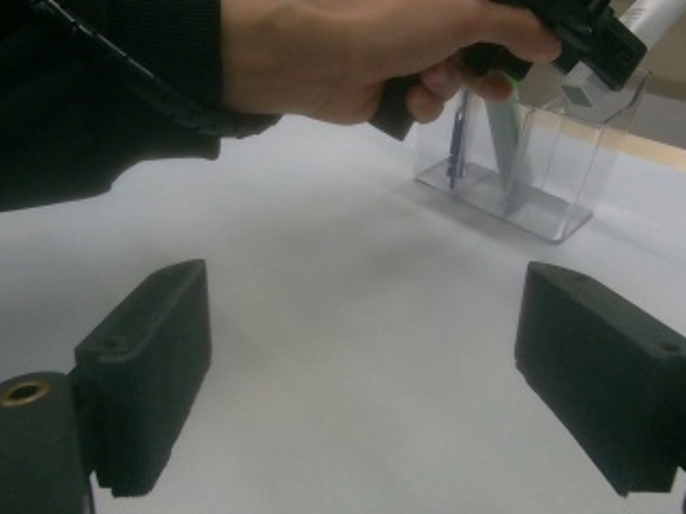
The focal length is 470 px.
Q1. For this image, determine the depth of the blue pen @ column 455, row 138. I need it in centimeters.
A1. 33.7 cm

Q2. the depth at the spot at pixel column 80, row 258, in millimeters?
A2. 305 mm

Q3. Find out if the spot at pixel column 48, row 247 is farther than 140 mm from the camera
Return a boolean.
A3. true

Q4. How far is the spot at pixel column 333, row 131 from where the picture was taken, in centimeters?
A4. 45.7 cm

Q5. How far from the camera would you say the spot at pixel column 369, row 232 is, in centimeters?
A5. 33.0 cm

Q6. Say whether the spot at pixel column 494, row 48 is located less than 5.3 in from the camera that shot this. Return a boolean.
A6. false

